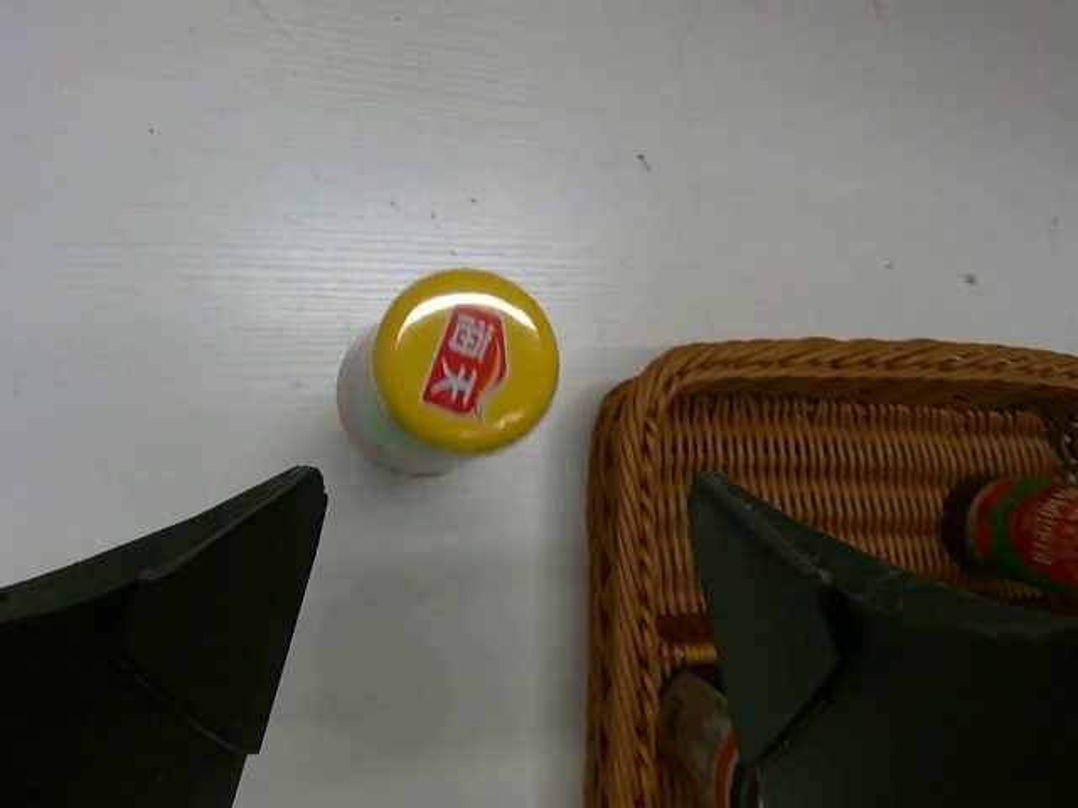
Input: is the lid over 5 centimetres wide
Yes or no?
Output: no
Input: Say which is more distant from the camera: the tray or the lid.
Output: the tray
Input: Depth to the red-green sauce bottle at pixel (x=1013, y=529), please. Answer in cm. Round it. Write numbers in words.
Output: thirty-one centimetres
